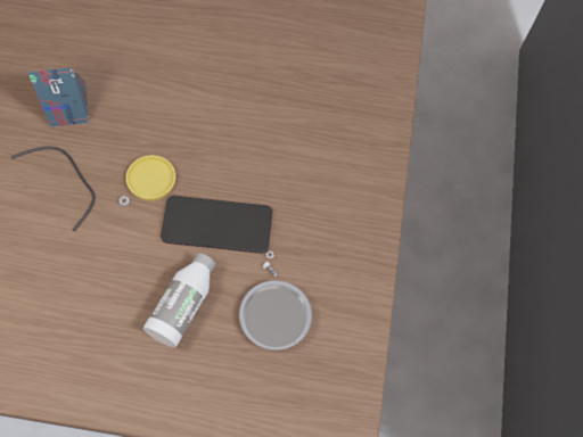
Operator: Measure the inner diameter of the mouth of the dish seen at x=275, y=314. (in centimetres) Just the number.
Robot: 9.8
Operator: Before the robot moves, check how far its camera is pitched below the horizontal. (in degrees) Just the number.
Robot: 65
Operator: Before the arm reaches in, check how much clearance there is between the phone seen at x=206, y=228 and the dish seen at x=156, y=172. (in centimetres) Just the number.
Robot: 0.6
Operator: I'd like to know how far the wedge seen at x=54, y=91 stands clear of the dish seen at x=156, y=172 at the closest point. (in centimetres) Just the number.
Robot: 10.5
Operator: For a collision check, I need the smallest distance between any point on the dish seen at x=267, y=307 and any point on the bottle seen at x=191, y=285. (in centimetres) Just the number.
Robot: 4.8
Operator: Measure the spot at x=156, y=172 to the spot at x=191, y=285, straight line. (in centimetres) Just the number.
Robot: 21.1
